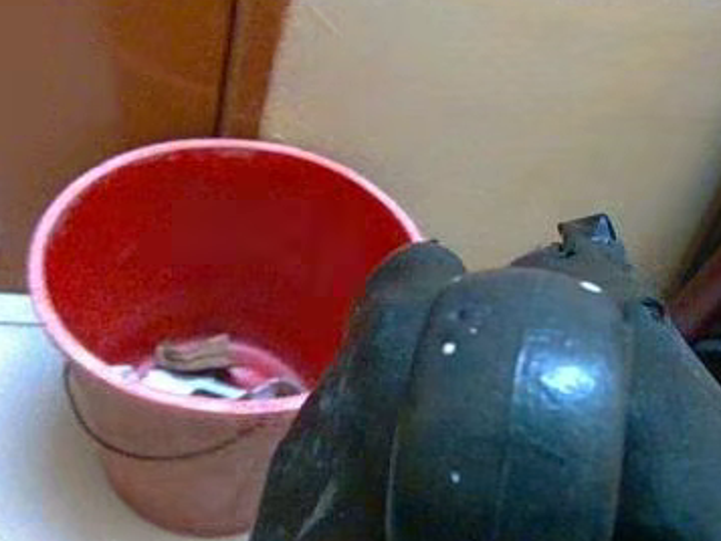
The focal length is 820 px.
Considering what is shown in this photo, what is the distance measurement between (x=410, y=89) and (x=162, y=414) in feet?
1.13

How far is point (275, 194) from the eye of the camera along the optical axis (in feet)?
2.51

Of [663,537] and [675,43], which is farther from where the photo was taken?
[675,43]

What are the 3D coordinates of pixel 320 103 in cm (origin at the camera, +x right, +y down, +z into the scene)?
(-3.5, -14.9, 73.0)

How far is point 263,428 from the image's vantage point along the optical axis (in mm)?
608

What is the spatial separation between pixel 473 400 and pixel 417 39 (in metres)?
0.65

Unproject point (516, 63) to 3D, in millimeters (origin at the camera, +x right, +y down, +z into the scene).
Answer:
(137, -182, 700)

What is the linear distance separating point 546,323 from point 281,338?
0.81 m

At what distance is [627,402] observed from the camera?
60mm

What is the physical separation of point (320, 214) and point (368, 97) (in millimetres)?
120

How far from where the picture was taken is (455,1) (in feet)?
2.13

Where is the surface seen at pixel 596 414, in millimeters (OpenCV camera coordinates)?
(17, 10, 58)

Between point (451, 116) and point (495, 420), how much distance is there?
0.71m

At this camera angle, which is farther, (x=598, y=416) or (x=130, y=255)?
(x=130, y=255)

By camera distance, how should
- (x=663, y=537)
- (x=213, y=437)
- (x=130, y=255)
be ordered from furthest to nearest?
1. (x=130, y=255)
2. (x=213, y=437)
3. (x=663, y=537)

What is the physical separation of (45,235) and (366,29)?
0.978 ft

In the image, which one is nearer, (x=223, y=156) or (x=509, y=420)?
(x=509, y=420)

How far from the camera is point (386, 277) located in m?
0.08

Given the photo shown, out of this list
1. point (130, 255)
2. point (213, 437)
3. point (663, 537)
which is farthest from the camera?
point (130, 255)

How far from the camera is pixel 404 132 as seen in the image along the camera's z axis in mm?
759

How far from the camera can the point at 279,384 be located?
2.851ft

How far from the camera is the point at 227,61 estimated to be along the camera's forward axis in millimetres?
680

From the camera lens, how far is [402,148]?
2.544ft
